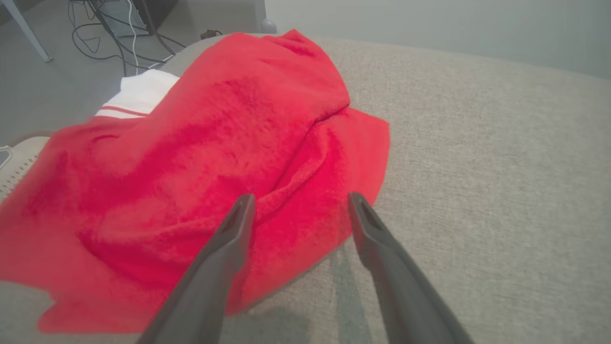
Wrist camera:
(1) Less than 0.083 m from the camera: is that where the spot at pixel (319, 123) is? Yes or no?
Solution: No
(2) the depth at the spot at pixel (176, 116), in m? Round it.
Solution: 0.13 m
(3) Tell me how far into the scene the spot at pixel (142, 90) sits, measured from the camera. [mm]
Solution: 182 mm
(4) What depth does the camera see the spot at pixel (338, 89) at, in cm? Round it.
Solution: 16 cm
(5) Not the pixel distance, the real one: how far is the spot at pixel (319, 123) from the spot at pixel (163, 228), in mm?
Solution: 97 mm
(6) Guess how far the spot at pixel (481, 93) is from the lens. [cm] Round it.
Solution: 20 cm
